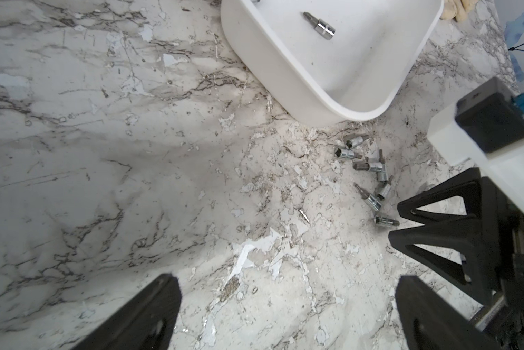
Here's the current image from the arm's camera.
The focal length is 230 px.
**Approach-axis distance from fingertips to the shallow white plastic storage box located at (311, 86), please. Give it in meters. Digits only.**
0.094

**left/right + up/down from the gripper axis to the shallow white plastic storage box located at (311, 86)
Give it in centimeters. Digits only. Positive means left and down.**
[-1.7, -5.6]

